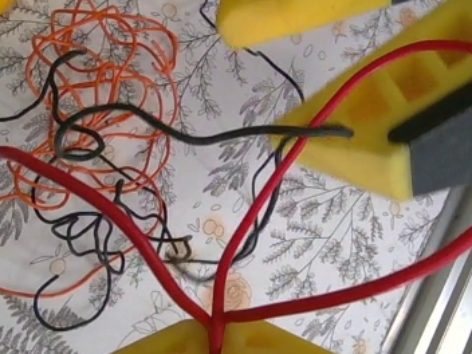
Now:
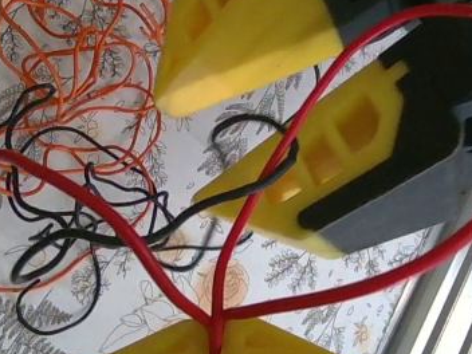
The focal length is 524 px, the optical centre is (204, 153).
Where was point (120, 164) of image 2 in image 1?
[133, 184]
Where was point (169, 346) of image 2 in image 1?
on the gripper
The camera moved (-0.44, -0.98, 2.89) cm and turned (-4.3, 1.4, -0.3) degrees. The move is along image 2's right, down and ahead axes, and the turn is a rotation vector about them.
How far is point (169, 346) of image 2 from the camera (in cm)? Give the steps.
Same point in image 1: it moves with the camera, so can't triangulate
Depth by eye ≈ 8.1 cm
